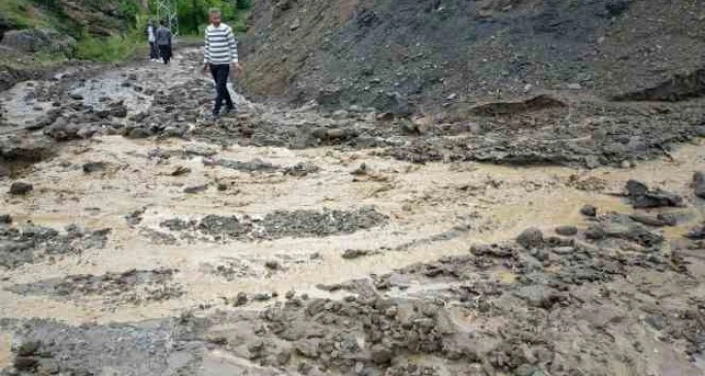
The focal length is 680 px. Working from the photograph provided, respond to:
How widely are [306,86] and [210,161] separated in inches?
174

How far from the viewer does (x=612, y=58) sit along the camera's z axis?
10.7 metres

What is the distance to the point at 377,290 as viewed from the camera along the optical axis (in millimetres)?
5562

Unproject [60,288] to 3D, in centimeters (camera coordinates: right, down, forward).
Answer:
(-248, 85, 575)

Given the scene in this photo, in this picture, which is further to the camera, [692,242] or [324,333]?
[692,242]

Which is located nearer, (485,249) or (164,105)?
(485,249)

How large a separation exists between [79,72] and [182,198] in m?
12.7

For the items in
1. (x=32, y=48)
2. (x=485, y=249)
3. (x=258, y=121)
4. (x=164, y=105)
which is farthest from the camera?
(x=32, y=48)

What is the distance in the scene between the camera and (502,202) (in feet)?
24.4

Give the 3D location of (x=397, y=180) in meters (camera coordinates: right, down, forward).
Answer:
(0.54, -0.09, 8.10)

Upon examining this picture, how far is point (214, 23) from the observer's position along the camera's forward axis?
10.7 m

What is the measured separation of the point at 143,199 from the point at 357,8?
27.4 ft

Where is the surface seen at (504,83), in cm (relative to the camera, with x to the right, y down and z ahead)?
(242, -167, 1079)

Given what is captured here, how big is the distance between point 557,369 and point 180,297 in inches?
117

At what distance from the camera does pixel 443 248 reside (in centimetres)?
641

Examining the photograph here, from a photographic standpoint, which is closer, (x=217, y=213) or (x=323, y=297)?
(x=323, y=297)

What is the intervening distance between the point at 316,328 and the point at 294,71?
9.82 meters

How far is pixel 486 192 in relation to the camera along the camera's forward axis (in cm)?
768

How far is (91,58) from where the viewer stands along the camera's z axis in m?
24.1

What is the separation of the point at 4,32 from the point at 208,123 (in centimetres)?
1435

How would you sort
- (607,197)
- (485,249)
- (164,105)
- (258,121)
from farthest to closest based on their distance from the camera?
(164,105) → (258,121) → (607,197) → (485,249)

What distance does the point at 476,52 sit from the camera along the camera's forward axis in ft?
37.9

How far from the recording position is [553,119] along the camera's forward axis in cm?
980
